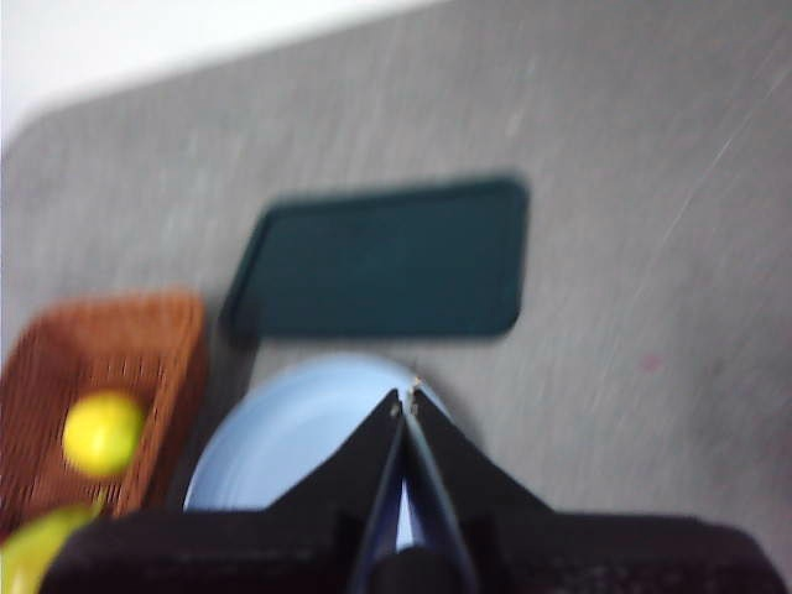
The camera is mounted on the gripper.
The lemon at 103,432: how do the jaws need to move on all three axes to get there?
Left: 8.9 in, down: 6.9 in, forward: 9.8 in

